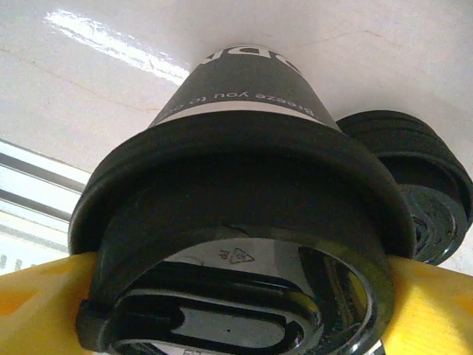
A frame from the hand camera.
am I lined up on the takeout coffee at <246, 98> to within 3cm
no
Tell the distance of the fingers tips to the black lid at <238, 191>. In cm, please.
3.4cm
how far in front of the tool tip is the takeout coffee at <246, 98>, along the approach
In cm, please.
2.3cm
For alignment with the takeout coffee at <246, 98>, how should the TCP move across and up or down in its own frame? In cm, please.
0.1cm to the right, 4.1cm up
